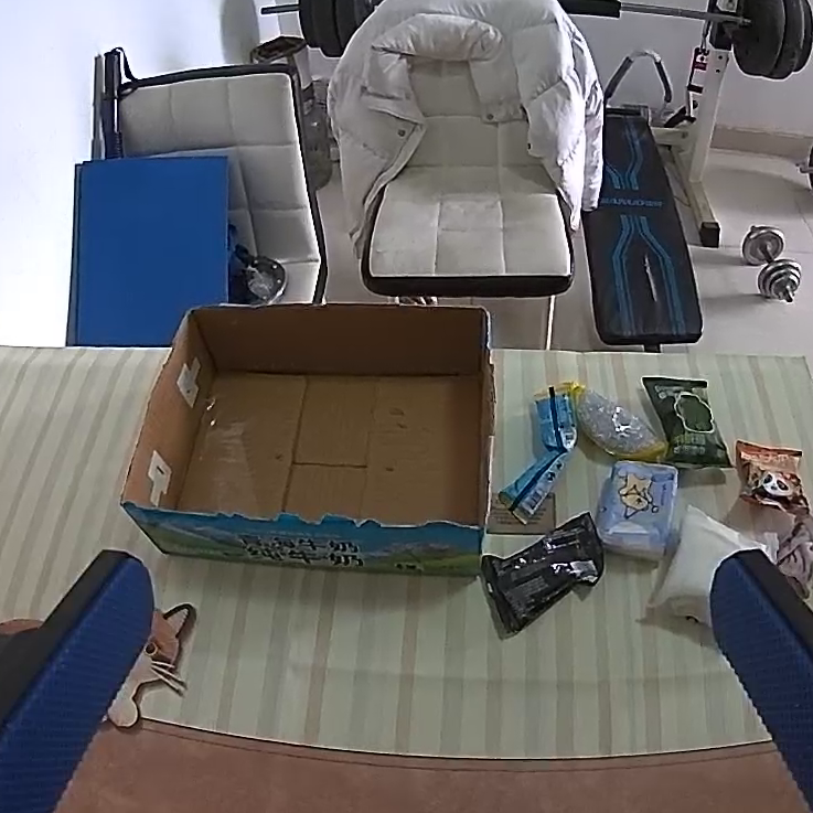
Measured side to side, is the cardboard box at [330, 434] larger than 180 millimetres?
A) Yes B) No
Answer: A
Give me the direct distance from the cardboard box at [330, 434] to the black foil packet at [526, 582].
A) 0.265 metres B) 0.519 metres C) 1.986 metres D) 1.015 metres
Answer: A
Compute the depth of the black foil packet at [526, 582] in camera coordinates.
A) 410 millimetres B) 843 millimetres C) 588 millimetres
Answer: C
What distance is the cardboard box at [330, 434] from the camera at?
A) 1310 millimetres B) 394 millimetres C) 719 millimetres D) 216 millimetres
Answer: C
